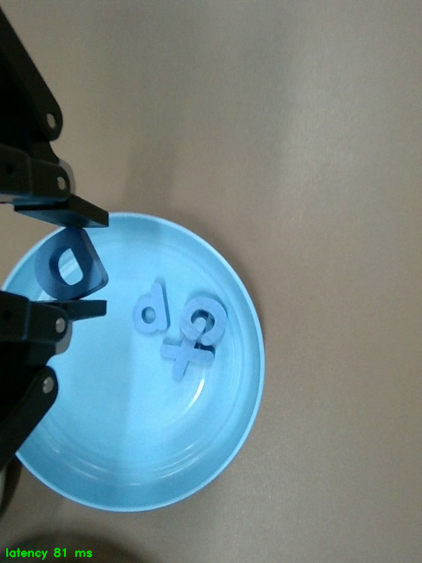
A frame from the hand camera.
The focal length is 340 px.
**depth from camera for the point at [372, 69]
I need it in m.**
0.245 m

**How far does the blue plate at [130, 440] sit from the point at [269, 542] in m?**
0.124 m

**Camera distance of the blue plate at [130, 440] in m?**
0.246 m

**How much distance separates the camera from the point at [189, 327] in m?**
0.238 m

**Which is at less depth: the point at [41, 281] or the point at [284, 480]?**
The point at [41, 281]

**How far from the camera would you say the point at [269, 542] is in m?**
0.244 m

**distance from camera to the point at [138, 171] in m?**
0.261 m

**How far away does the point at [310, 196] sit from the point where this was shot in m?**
0.247 m

